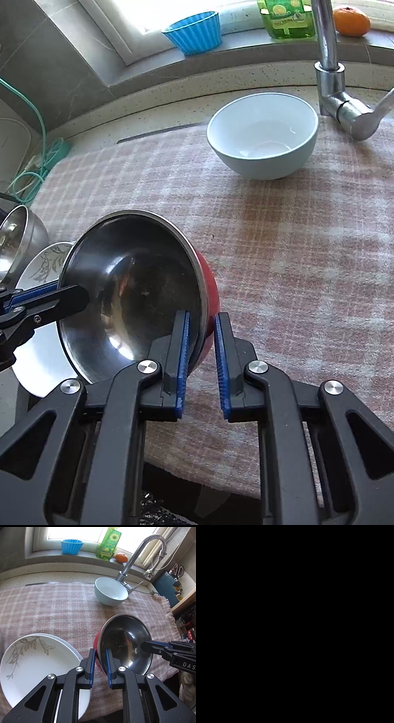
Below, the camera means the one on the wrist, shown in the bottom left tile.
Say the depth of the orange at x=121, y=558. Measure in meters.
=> Roughly 0.407 m.
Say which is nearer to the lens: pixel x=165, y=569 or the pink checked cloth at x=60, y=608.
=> The pink checked cloth at x=60, y=608.
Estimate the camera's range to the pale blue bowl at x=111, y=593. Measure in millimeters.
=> Roughly 304 mm.
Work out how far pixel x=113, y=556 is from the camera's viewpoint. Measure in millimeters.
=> Roughly 456 mm.
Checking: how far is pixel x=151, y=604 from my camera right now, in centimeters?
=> Roughly 41.6 cm.
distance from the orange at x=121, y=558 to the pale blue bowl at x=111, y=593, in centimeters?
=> Roughly 29.5 cm.
